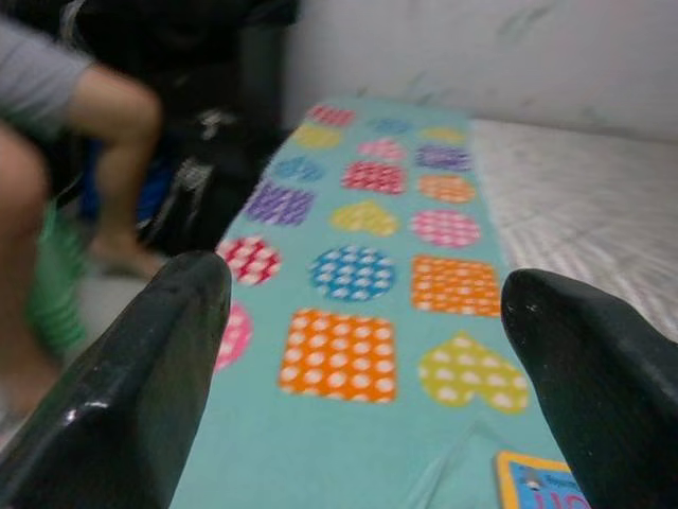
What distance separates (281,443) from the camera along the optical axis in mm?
423

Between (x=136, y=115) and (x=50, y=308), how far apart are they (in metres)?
0.45

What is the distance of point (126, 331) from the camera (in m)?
0.06

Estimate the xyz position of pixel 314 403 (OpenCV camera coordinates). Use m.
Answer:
(-0.032, 0.160, 0.465)

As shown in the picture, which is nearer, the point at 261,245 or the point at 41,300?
the point at 261,245

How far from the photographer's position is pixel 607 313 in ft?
0.23

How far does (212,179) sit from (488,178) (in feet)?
2.35

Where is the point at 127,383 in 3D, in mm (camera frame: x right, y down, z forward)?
(-29, 17, 56)

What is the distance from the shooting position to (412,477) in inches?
15.79

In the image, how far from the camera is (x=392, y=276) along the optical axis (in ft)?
2.19

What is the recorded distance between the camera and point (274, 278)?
636 millimetres

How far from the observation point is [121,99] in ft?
2.82

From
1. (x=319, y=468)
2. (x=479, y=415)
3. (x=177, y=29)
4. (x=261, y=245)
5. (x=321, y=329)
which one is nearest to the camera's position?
(x=319, y=468)

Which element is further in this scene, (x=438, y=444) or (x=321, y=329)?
(x=321, y=329)

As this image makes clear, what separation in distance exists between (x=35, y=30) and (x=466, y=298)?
44.74 inches

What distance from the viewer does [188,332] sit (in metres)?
0.07

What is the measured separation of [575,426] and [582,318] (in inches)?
0.77

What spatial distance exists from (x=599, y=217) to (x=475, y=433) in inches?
25.23

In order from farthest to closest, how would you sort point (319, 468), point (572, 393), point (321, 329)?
point (321, 329) > point (319, 468) > point (572, 393)

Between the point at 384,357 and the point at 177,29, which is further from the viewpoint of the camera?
the point at 177,29

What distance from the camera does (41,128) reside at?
32.99 inches

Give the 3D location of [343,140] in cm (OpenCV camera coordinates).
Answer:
(-0.1, -29.0, 109.2)

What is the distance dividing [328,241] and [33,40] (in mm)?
707
